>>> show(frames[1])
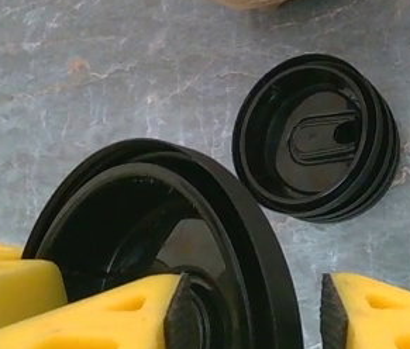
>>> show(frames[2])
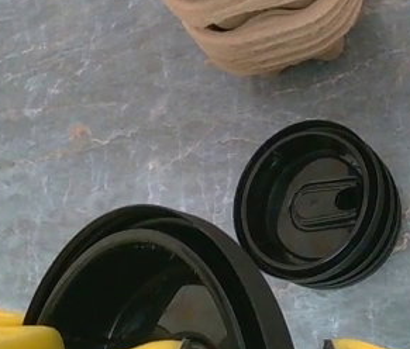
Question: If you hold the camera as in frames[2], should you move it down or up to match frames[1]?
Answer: down

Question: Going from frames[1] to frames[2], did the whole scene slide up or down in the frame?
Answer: down

